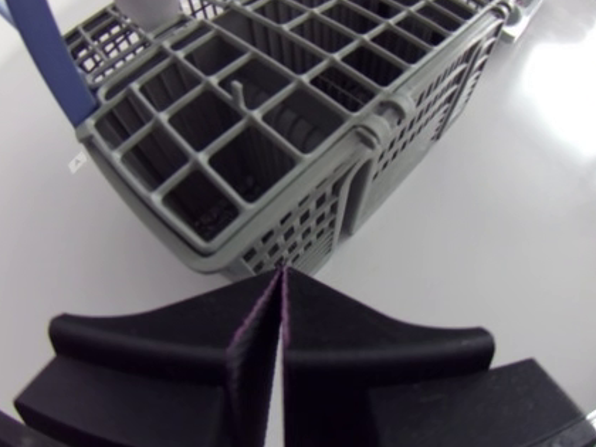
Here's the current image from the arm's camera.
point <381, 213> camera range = 19 centimetres
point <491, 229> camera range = 19 centimetres
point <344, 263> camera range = 18 centimetres
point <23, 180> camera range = 22 centimetres
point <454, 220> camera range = 19 centimetres
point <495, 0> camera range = 10 centimetres
